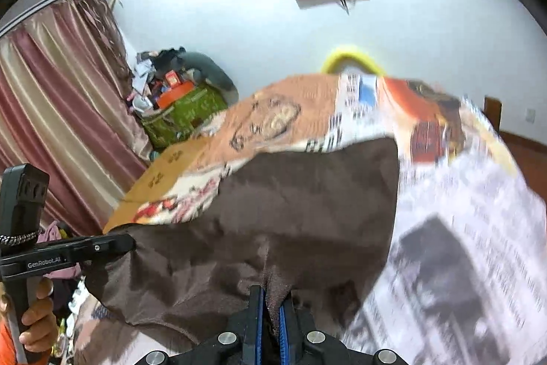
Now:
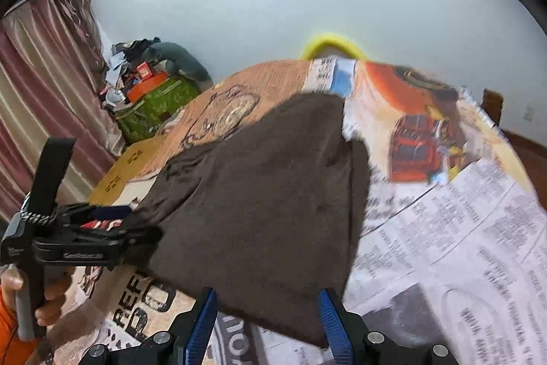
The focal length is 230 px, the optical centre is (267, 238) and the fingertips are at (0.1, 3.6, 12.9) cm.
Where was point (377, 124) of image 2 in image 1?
[399, 128]
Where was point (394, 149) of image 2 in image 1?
[413, 145]
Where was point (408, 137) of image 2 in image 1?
[422, 138]
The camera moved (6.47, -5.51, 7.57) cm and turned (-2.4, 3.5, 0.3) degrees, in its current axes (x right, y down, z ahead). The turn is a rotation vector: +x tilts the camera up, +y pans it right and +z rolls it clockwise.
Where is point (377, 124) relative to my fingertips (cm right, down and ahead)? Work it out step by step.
Same point in image 1: (399, 128)
Lens distortion: too large to triangulate
Depth ≈ 18.9 cm
Right of the camera ≈ 10.9 cm
Down from the camera ≈ -11.4 cm
Offset = (right, down, depth) - fingertips = (10.9, -11.4, 18.9) - (0.1, 3.6, 12.9) = (10.8, -15.0, 6.0) cm
Would the fingertips close on that exact spot? no
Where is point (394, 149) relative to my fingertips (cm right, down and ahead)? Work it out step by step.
Same point in image 1: (413, 145)
Lens distortion: too large to triangulate
Depth ≈ 16.2 cm
Right of the camera ≈ 10.8 cm
Down from the camera ≈ -7.5 cm
Offset = (right, down, depth) - fingertips = (10.8, -7.5, 16.2) - (0.1, 3.6, 12.9) = (10.7, -11.1, 3.3) cm
Would the fingertips close on that exact spot? no
